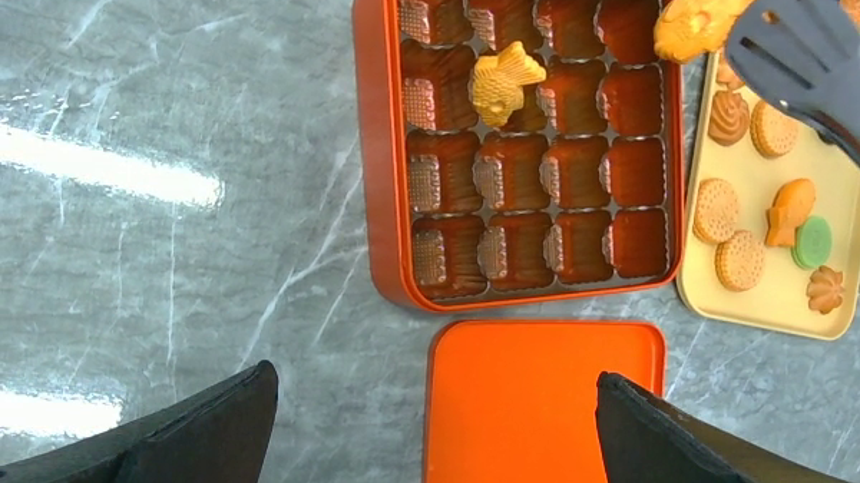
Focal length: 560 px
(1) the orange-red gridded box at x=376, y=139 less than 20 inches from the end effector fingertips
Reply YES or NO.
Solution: YES.
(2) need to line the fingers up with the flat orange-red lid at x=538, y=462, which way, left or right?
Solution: Right.
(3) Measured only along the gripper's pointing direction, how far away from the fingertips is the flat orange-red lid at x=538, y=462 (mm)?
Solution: 85 millimeters.
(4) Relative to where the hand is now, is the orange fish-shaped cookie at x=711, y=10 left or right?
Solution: Right.
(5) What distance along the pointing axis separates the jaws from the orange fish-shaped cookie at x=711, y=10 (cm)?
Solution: 21.7 centimeters.
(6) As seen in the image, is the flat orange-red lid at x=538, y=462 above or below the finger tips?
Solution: Below.
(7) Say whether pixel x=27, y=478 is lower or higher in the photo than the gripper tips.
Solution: Lower.
